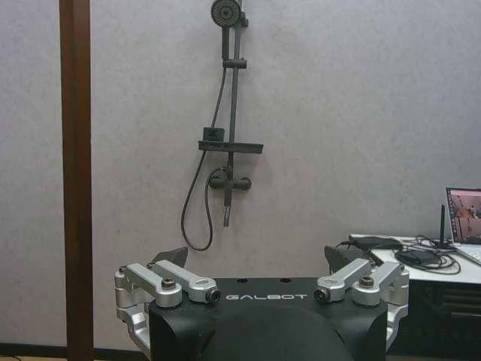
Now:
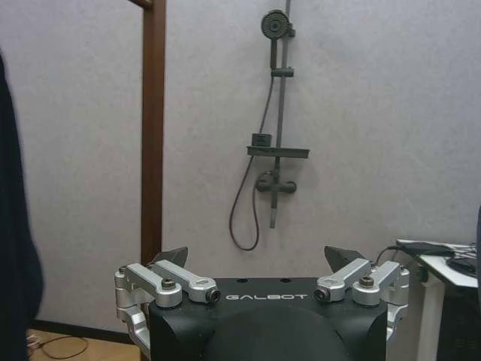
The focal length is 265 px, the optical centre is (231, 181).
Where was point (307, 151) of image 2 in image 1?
[261, 146]
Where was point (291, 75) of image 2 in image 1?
[245, 67]
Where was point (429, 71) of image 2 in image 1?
[378, 67]
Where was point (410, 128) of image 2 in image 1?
[361, 123]
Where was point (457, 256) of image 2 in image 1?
[404, 248]
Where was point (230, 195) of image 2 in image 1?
[181, 193]
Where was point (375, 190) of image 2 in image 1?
[328, 186]
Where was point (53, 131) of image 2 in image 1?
out of view
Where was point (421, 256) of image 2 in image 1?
[372, 250]
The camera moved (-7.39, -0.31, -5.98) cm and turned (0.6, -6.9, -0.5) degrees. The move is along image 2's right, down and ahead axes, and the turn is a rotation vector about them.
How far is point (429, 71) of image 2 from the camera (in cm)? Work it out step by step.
Match in image 1: (378, 67)
Lens distortion: too large to triangulate
Depth by eye: about 110.8 cm
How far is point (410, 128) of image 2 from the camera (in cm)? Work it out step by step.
Match in image 1: (361, 123)
Lens distortion: small
Corrected for the turn = (361, 123) rotated by (-0.6, 6.9, 0.5) degrees = (403, 123)
Shift in x = 403 - 410 = -7 px, too small to triangulate
Depth by eye: about 113.8 cm
